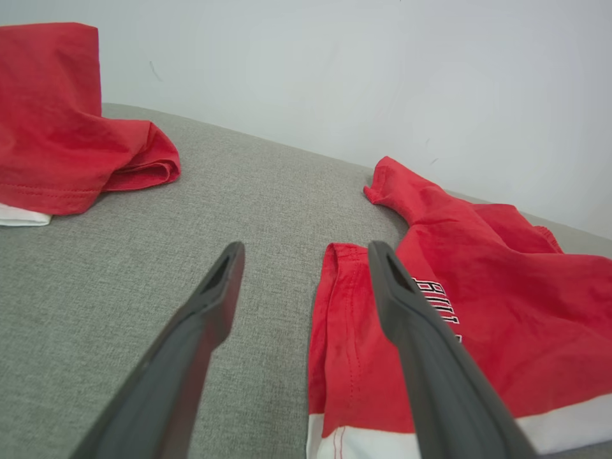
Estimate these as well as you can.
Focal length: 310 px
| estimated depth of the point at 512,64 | 21.0 inches |
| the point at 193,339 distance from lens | 2.7 inches |
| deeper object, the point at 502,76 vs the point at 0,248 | the point at 502,76 |
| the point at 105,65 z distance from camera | 20.7 inches |
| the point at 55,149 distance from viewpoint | 7.9 inches |
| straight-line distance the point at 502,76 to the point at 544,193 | 11.1 inches |
